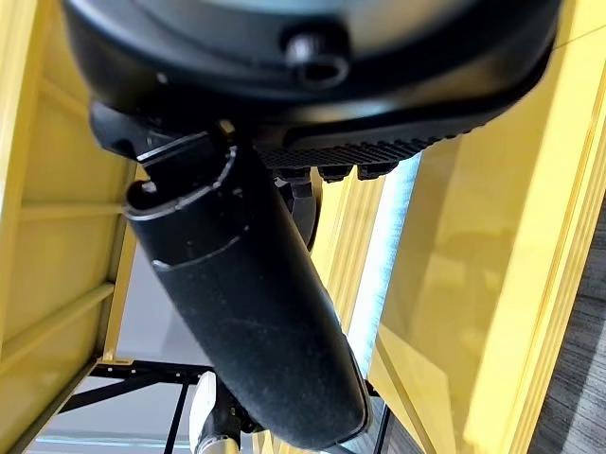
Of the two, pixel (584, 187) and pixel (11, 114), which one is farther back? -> pixel (584, 187)
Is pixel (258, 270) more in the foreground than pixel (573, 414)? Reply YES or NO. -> YES
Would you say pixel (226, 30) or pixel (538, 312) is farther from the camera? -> pixel (538, 312)
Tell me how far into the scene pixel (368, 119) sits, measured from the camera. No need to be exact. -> 2 inches
